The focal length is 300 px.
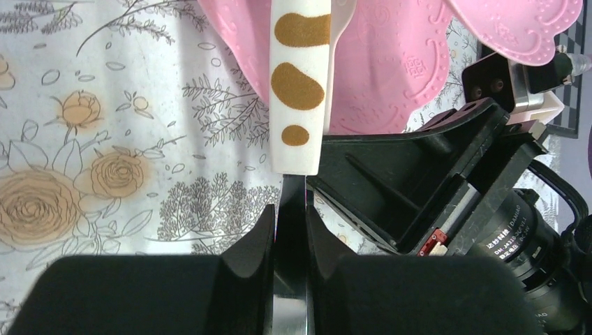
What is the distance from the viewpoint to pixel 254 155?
0.218 meters

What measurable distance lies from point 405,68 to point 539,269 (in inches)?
7.89

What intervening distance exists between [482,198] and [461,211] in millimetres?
12

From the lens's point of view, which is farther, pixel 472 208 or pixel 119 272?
pixel 472 208

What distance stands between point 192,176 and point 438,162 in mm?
150

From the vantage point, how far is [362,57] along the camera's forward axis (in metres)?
0.264

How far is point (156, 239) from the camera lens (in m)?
0.186

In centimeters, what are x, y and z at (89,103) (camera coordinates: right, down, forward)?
(-11.4, -3.7, 16.3)

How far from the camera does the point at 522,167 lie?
15.3cm

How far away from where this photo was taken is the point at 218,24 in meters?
0.180

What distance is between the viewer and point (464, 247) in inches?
5.77

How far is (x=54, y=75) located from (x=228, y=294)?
173mm

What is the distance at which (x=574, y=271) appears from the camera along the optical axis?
0.167m

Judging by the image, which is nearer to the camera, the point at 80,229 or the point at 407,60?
the point at 80,229

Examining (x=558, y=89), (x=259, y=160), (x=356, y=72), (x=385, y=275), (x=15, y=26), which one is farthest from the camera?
(x=558, y=89)

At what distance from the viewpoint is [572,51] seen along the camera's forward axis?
48.8 centimetres

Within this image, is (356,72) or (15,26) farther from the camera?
(356,72)

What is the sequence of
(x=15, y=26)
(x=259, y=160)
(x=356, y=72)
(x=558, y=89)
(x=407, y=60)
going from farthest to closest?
(x=558, y=89) > (x=407, y=60) > (x=356, y=72) > (x=259, y=160) > (x=15, y=26)

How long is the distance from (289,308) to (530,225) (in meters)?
0.141

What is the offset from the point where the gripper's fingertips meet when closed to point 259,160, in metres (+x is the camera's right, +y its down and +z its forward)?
(-0.026, -0.026, 0.071)

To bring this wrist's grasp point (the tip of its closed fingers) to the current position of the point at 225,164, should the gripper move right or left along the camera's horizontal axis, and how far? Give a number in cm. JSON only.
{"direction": "left", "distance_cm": 4.7}

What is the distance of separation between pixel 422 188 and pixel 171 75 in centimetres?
16.3

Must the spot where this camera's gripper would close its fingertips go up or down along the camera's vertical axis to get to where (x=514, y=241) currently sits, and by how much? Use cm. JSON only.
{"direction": "down", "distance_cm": 2.0}

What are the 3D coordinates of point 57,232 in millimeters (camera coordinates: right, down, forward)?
(-128, 33, 159)

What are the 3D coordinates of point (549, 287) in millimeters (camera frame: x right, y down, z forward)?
(140, 65, 165)

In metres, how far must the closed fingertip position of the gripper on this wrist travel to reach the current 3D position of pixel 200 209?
0.080

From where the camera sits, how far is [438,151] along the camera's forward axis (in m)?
0.166
